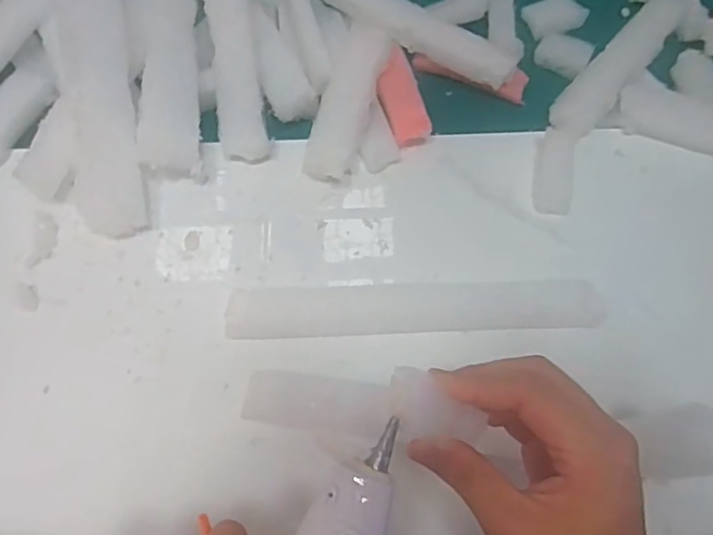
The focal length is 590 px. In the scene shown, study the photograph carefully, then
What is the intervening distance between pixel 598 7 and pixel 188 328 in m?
0.464

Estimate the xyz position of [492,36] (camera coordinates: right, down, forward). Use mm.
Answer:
(113, -194, 503)

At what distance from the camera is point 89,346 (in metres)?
0.384

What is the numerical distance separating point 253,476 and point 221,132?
250 mm

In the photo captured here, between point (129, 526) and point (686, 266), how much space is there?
0.403 meters

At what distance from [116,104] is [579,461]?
1.219ft

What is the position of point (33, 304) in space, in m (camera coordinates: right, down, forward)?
(-0.222, 0.026, 0.396)

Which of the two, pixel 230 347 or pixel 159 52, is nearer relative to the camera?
pixel 230 347

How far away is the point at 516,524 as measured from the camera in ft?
0.808

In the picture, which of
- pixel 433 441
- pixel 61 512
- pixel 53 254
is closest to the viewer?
pixel 433 441

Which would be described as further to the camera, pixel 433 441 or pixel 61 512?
pixel 61 512

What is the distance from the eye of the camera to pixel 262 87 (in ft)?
1.490

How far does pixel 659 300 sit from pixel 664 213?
0.073 meters

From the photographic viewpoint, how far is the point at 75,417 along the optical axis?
1.202ft

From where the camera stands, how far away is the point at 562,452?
240 mm

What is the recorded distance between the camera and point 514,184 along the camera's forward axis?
1.480 ft

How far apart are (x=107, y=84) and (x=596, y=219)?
14.38 inches

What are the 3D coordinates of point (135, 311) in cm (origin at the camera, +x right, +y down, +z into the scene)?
(-15.2, 3.0, 39.8)

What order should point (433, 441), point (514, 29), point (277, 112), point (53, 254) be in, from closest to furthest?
1. point (433, 441)
2. point (53, 254)
3. point (277, 112)
4. point (514, 29)

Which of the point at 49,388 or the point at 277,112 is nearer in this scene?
the point at 49,388

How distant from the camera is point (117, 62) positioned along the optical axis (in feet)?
1.399

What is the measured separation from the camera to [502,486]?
0.251 m

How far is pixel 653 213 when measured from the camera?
438 mm
